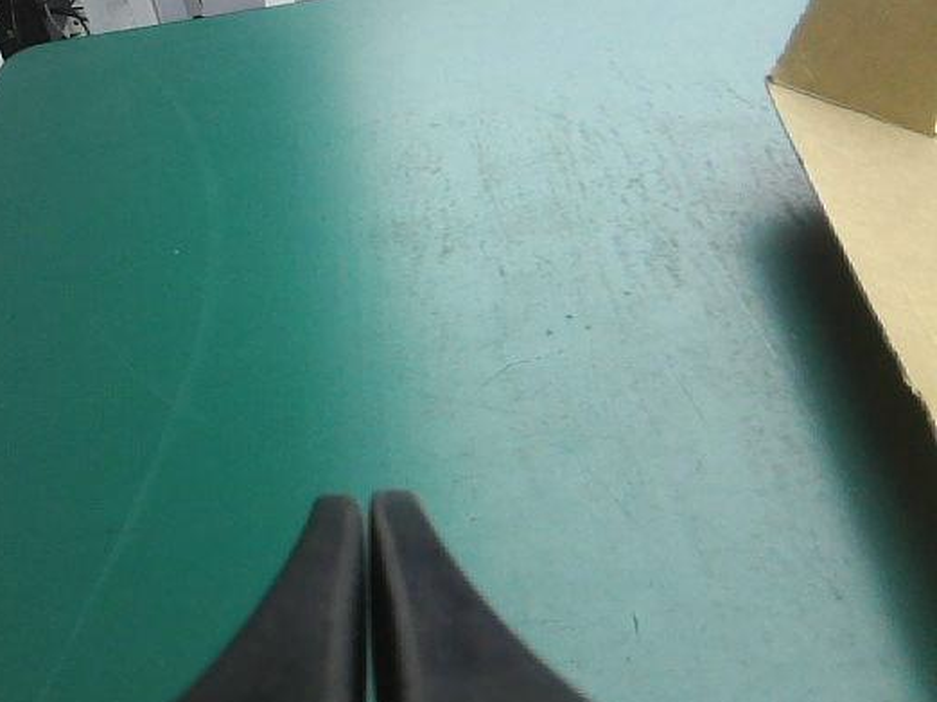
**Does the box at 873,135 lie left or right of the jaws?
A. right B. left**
A

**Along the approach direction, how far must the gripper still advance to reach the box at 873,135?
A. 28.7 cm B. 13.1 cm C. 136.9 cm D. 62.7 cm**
A

